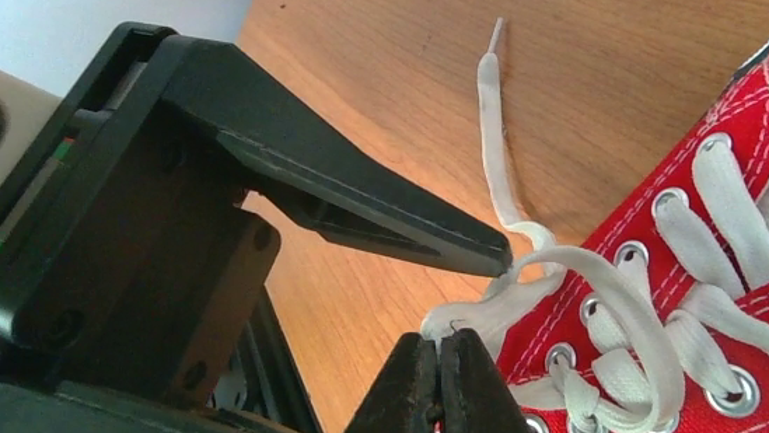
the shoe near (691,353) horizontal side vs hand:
right
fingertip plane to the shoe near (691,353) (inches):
0.6
